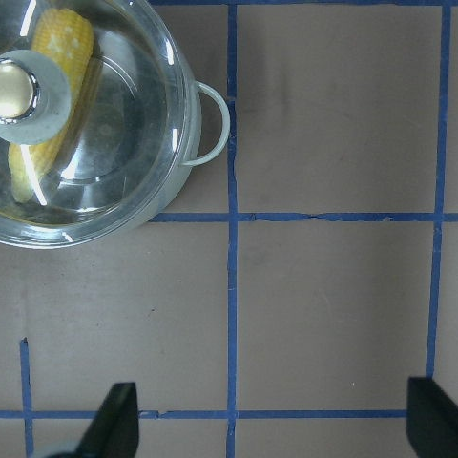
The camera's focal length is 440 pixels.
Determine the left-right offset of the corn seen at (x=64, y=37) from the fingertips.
16.6 cm to the left.
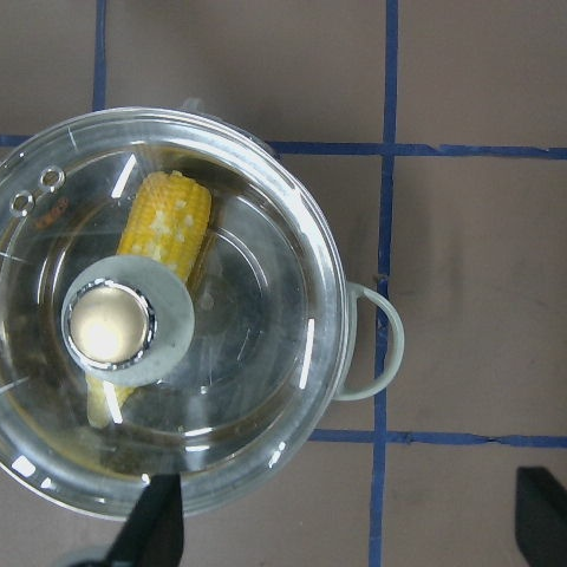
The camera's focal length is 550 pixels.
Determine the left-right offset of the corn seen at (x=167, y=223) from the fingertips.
10.3 cm to the left.
